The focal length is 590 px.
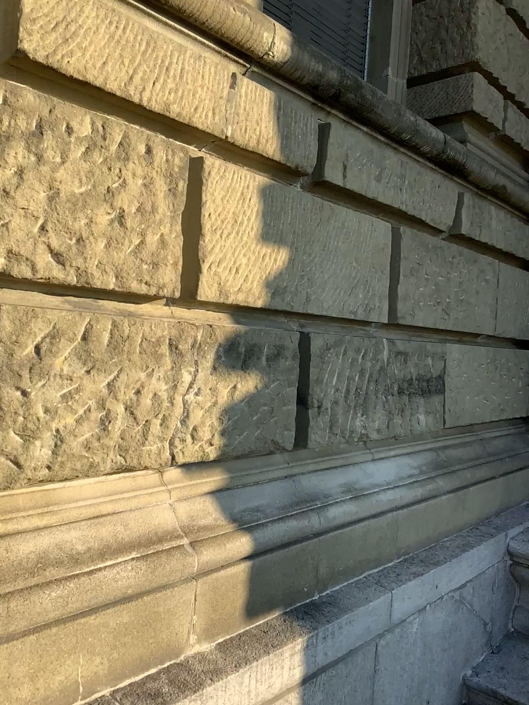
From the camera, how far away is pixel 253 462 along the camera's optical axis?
210 centimetres

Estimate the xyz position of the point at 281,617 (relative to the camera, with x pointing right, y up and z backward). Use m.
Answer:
(0.06, -0.89, -1.91)

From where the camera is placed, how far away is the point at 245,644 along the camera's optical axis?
1.74m

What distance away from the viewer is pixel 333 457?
242 cm

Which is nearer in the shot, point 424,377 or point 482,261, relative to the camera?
point 424,377

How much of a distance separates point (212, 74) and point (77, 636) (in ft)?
5.22

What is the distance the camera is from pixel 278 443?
6.90ft

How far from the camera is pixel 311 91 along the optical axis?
2148 millimetres

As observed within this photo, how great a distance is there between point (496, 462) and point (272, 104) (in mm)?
2395

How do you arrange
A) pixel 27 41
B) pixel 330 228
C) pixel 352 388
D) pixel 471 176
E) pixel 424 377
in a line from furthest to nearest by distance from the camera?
pixel 471 176 > pixel 424 377 > pixel 352 388 > pixel 330 228 > pixel 27 41

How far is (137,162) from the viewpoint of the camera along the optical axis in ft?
5.20

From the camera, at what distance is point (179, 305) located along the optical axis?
5.92 ft

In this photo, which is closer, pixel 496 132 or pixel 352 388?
pixel 352 388

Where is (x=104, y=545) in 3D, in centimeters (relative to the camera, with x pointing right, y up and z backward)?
(-42, -53, -155)

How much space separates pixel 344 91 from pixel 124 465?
5.25 ft

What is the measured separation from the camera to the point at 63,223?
144 cm

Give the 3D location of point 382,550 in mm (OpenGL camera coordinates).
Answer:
(509, -877, -2492)

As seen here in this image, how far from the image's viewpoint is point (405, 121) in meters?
2.57

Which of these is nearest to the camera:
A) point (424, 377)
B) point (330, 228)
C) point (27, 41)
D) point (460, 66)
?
point (27, 41)

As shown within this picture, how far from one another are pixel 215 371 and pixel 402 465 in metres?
1.29

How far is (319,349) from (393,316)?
58 centimetres

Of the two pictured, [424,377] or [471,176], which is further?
[471,176]

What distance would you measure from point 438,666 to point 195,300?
2.04m
